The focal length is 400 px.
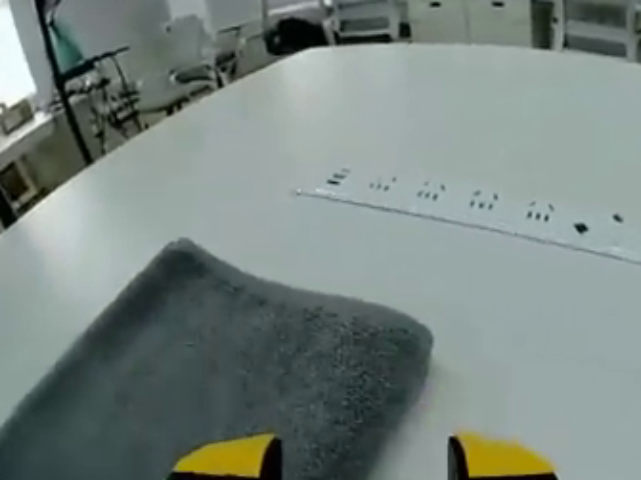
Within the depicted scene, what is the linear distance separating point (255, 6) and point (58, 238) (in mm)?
4533

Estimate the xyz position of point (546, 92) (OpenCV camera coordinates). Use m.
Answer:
(0.287, -0.196, 0.444)

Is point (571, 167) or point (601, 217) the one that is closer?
point (601, 217)

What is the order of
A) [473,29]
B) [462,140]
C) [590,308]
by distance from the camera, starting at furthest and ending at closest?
1. [473,29]
2. [462,140]
3. [590,308]

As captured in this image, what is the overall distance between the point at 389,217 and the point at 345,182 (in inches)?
2.69

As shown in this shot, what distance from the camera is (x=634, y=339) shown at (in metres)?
0.157

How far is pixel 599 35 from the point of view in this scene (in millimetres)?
1658

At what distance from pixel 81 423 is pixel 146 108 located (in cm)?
296.7

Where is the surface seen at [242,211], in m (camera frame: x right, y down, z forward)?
(-0.067, -0.025, 0.342)

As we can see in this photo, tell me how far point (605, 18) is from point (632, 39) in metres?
0.202

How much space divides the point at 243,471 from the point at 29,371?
0.261 metres

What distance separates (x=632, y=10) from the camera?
1.509 meters

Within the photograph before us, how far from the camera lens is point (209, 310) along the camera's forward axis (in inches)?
8.70

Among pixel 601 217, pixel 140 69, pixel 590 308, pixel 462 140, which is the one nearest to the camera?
pixel 590 308

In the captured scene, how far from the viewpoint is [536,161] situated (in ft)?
1.018

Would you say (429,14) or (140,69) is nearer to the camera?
(429,14)

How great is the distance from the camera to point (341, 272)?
0.252 m

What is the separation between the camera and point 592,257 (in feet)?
0.687

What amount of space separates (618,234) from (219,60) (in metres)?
3.641

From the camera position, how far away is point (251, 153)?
1.453 feet

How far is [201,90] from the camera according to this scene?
2.871 m

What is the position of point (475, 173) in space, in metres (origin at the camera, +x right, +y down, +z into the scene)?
(0.125, -0.056, 0.313)

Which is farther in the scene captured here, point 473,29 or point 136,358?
point 473,29
